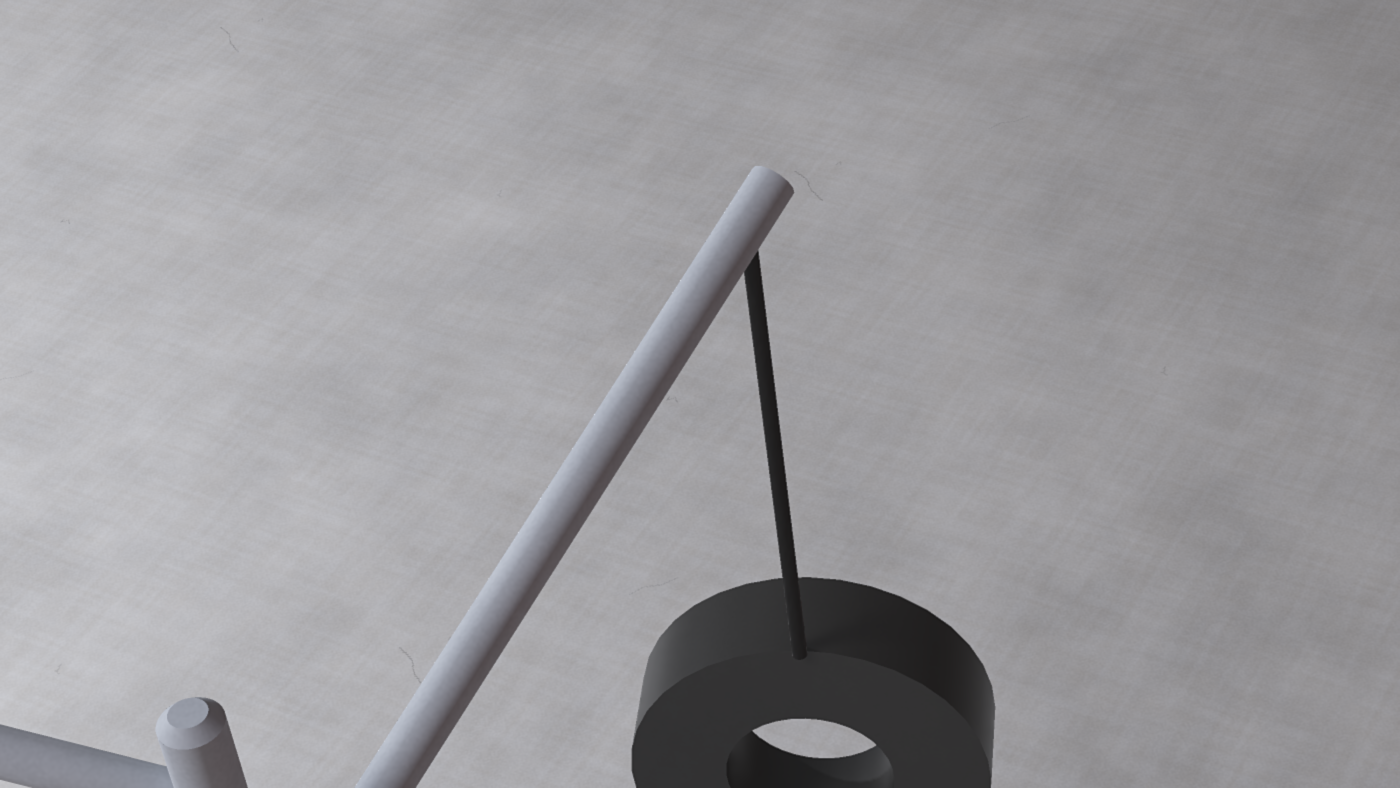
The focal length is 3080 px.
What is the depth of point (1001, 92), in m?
1.09
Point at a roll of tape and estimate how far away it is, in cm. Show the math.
Location: (841, 679)
Edge pixels: (643, 682), (990, 682)
Span in pixels = 990 − 643 = 347 px
Physical span ≈ 6.5 cm
Distance = focal length × physical span ÷ span in pixels = 3080 × 6.5 ÷ 347 = 57.7 cm
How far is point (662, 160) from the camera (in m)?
1.08
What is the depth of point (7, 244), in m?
1.08
